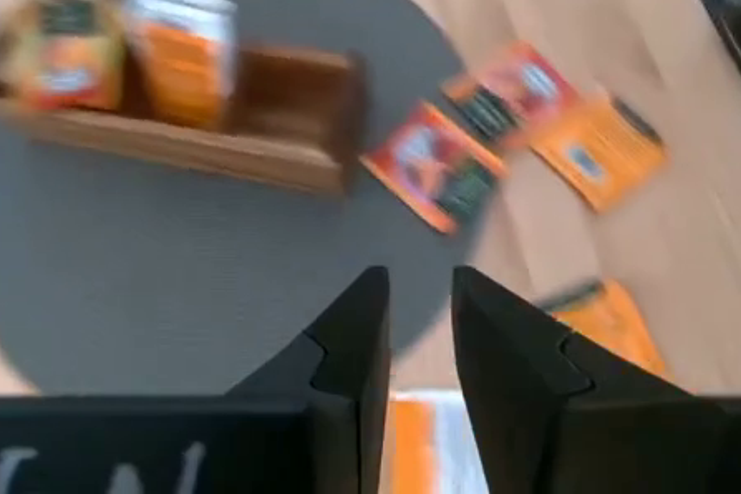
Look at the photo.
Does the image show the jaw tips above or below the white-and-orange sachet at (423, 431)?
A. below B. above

B. above

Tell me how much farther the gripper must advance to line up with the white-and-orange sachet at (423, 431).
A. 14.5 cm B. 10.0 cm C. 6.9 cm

A. 14.5 cm

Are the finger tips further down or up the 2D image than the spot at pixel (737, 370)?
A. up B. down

A. up

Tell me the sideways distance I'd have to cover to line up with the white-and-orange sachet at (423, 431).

1.7 cm to the right.

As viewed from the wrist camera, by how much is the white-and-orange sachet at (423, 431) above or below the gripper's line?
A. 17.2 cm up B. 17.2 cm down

B. 17.2 cm down

